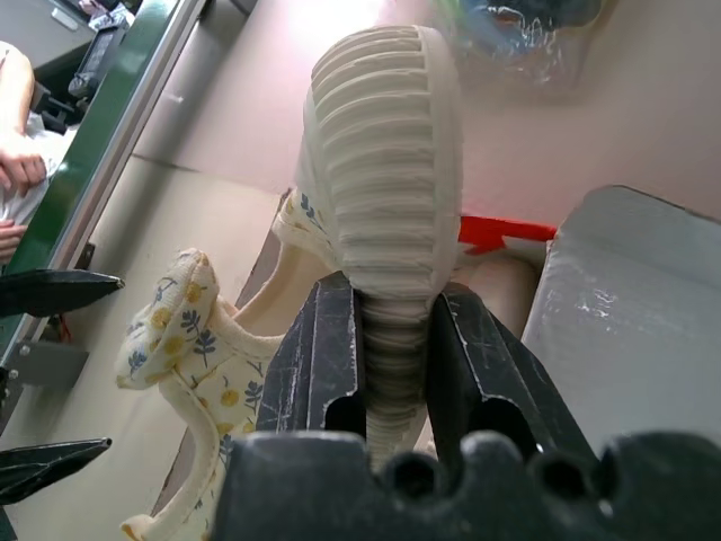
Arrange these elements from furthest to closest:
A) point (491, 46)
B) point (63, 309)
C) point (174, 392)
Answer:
point (491, 46) > point (63, 309) > point (174, 392)

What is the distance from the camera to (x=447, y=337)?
0.07 meters

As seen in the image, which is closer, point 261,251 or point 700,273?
point 700,273

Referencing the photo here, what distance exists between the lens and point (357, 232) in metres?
0.08

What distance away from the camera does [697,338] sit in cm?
14.3

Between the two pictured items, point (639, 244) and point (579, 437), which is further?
point (639, 244)

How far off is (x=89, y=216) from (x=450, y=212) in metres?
0.45

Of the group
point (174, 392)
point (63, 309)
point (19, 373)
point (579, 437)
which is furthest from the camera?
point (19, 373)

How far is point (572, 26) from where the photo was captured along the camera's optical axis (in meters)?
0.26

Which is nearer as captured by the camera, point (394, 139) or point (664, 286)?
point (394, 139)

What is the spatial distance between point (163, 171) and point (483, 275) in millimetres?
403

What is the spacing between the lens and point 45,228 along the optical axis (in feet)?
1.44

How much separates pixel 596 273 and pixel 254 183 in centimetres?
30.7

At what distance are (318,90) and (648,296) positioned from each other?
138 millimetres

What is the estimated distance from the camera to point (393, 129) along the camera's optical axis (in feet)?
0.24

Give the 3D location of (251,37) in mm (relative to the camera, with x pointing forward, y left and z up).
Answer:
(487, 117, 251)

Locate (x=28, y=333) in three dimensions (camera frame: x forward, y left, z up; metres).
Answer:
(0.403, 0.302, -0.060)

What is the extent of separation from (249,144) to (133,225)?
0.17 meters

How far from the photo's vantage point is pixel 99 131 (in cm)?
44.6

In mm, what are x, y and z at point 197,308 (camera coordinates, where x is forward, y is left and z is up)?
(131, 47, -12)

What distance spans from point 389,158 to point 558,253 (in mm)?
132

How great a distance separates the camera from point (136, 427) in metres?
0.39

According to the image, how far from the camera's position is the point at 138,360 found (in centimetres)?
12.6
